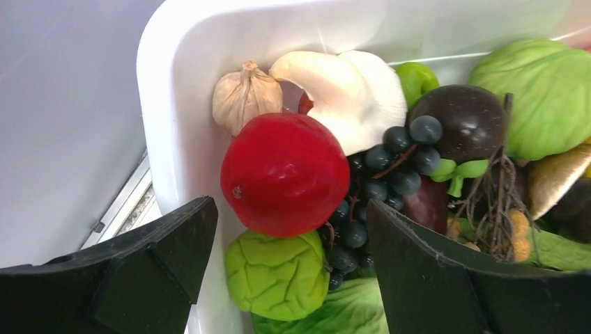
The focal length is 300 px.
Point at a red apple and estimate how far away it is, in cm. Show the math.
Location: (284, 177)
Endpoints: (244, 225), (323, 125)
Span in pixels = √((323 − 244)² + (225 − 125)²) = 127 px
True span ≈ 7.0 cm
Depth = focal length × true span / span in pixels = 300 × 7.0 / 127 = 16.5 cm
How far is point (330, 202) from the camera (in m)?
0.16
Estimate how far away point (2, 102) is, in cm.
15.6
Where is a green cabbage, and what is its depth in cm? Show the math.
Location: (536, 69)
Endpoints: (529, 40), (529, 158)
Span in pixels = 158 − 40 = 118 px
True span ≈ 9.0 cm
Depth = focal length × true span / span in pixels = 300 × 9.0 / 118 = 22.9 cm
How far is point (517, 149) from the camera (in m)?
0.23
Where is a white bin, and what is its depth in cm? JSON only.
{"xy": [203, 35], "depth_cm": 15.1}
